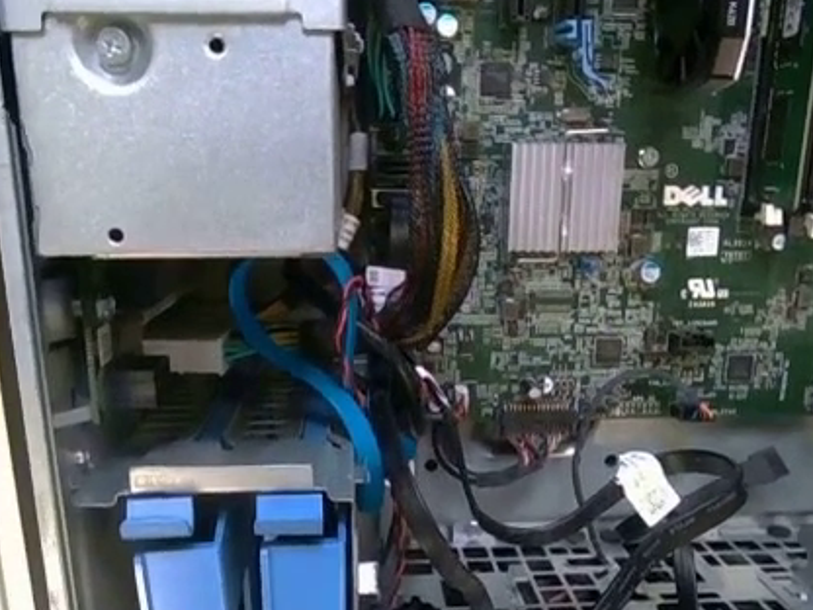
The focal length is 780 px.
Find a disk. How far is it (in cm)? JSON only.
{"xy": [298, 579], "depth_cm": 19.3}
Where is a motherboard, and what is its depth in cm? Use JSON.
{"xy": [640, 225], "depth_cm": 30.6}
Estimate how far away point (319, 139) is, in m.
0.16
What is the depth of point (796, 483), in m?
0.35
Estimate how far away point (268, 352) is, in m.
0.24
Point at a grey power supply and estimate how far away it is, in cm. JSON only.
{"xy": [180, 90], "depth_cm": 15.1}
